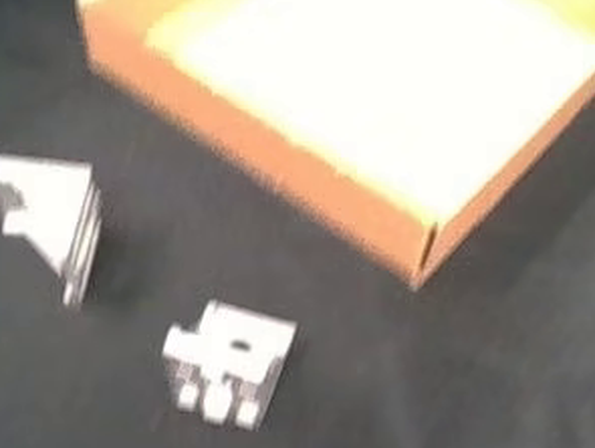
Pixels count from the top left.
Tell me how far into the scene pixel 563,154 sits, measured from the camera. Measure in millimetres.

The camera is 383 mm from pixel 563,154.

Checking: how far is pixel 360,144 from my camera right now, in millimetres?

Maybe 373 mm.

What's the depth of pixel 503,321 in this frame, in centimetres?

It's roughly 32.1 cm from the lens.

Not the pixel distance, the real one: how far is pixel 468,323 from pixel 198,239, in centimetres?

11.7 cm or so.

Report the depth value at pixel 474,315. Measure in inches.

Pixel 474,315 sits about 12.7 in away.

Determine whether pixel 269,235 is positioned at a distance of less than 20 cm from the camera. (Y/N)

N

